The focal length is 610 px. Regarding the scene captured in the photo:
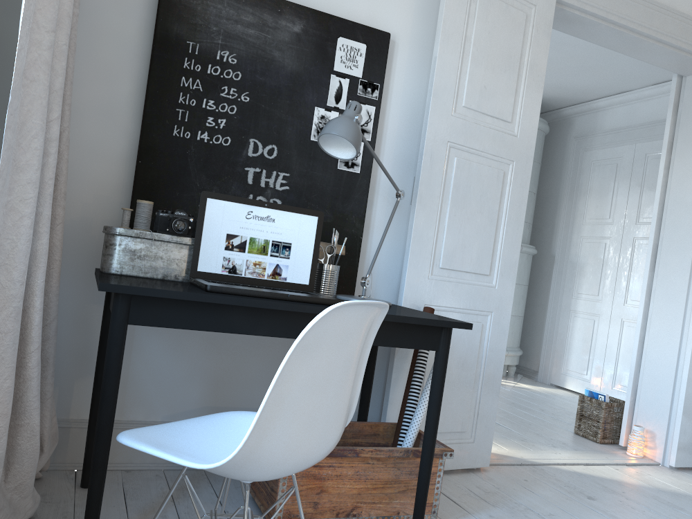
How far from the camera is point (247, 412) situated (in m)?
1.68

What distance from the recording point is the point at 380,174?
8.97 feet

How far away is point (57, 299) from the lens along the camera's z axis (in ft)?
6.41

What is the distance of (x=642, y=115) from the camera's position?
5.54 m

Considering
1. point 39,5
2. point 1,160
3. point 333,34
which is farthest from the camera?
point 333,34

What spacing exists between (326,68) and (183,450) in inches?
67.9

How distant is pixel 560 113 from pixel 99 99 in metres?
5.27

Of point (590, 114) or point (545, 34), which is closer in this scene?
point (545, 34)

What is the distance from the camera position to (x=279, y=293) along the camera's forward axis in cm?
185

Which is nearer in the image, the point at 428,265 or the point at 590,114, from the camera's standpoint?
the point at 428,265

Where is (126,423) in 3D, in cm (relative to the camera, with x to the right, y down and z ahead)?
(-84, 63, 235)

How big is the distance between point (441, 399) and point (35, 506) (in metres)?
1.27

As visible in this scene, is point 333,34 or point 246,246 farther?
point 333,34

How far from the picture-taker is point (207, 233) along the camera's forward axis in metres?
2.07

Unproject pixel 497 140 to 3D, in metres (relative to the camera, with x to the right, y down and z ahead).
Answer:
(0.69, -0.55, 2.83)

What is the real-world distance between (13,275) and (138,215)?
0.65 metres

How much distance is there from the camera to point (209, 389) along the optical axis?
8.13 feet

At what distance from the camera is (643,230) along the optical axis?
5285 millimetres

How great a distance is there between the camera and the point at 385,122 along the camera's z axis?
2731 millimetres

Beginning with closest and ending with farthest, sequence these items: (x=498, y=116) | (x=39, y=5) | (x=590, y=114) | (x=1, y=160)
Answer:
1. (x=1, y=160)
2. (x=39, y=5)
3. (x=498, y=116)
4. (x=590, y=114)

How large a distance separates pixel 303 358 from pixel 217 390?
4.56ft

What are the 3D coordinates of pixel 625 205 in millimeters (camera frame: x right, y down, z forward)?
(2504, -485, 5499)

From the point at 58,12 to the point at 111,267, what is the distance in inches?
30.2
